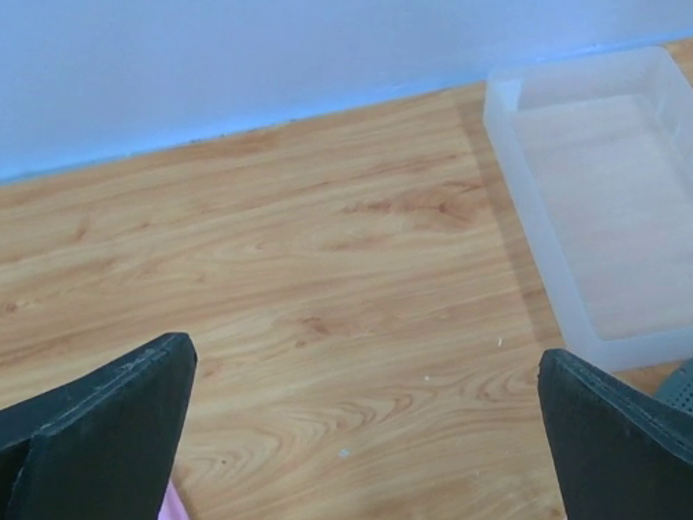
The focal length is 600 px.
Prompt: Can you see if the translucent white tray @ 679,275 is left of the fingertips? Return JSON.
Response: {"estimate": false}

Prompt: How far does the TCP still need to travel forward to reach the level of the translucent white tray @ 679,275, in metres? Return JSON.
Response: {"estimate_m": 0.241}

